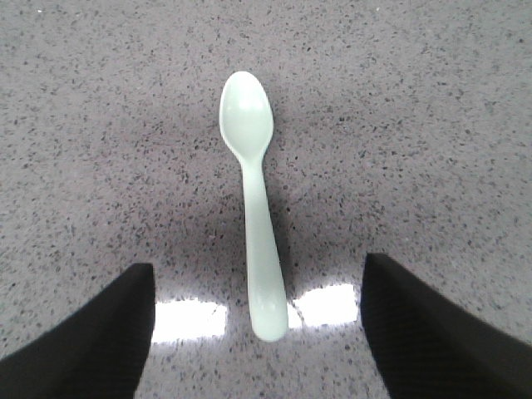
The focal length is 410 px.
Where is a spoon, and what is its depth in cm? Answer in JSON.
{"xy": [253, 200], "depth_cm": 24.2}
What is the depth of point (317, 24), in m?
0.270
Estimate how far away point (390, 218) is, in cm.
25.3
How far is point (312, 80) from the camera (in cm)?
26.4
